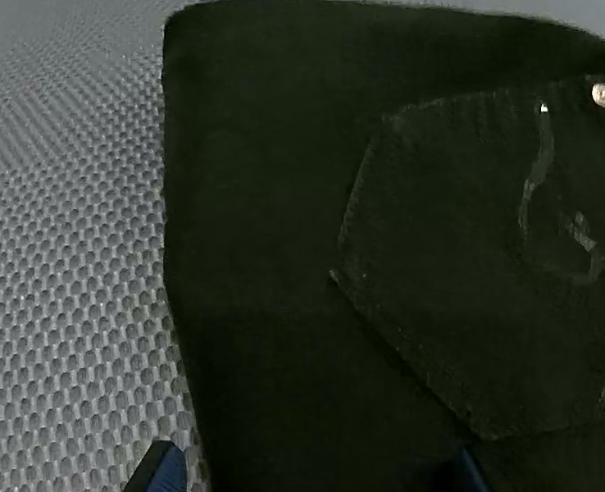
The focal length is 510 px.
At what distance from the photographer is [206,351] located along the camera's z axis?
128 mm

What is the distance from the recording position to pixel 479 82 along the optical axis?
17.0 centimetres

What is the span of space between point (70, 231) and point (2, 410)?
2.62 inches

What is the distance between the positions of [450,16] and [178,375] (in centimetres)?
16.3

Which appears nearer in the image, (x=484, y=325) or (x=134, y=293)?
(x=484, y=325)

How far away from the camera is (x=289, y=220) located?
144 mm

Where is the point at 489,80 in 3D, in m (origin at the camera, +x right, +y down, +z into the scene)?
(0.067, -0.062, 0.170)

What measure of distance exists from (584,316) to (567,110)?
8.2cm

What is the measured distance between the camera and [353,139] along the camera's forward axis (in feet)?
0.514

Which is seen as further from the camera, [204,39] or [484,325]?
[204,39]

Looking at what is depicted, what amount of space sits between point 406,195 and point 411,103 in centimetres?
3.7

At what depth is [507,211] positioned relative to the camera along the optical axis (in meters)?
0.147

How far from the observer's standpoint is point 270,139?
0.156 metres

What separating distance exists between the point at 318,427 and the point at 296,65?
116mm

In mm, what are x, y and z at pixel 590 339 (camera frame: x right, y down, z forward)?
(82, 24, 127)

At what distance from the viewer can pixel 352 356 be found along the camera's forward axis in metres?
0.125

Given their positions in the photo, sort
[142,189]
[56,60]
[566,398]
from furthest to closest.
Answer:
[56,60] → [142,189] → [566,398]

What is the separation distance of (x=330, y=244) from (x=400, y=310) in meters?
0.026

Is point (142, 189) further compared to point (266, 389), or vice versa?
point (142, 189)

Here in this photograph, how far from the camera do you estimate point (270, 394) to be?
0.121m

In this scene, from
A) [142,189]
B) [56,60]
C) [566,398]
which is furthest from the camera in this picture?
[56,60]

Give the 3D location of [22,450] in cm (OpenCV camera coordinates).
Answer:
(-8.2, 5.6, 12.3)

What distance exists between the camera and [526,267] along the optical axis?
13.8 cm
